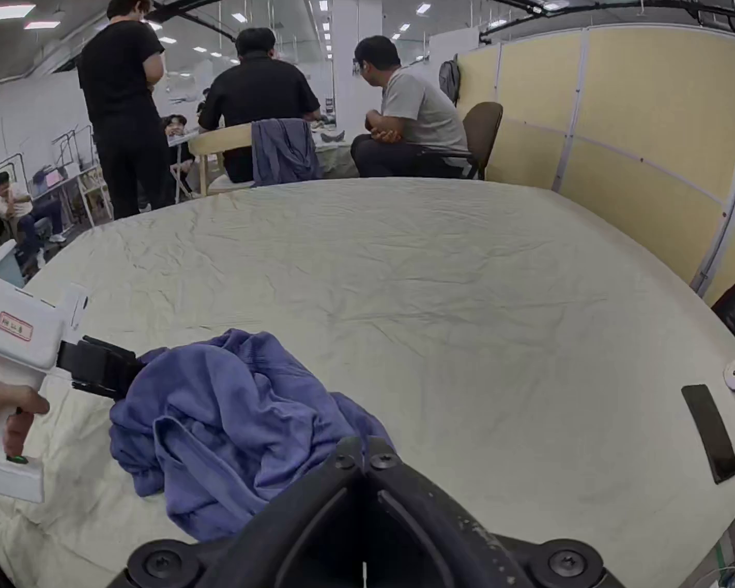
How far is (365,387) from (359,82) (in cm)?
647.0

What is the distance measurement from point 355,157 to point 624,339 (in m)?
1.257

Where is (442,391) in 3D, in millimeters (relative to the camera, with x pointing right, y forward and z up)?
(79, 288, -101)

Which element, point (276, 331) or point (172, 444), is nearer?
point (172, 444)

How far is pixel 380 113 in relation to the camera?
3.997 ft

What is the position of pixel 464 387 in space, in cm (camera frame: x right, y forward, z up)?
(10.4, 29.1, -9.9)

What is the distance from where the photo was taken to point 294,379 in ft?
0.699

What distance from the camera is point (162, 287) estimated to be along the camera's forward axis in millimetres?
464

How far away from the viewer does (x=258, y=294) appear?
432 mm

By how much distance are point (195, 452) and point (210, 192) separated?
4.617ft

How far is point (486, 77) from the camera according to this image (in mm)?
1918

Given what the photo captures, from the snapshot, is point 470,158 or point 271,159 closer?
point 271,159

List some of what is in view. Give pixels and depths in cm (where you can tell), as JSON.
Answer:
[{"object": "chair", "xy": [221, 148], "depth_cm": 99.6}, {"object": "dark phone", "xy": [709, 432]}]

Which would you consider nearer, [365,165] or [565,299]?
[565,299]

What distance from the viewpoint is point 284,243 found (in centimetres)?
57.3

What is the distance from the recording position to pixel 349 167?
6.032ft

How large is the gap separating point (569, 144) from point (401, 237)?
139.4cm

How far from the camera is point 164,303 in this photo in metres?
0.423
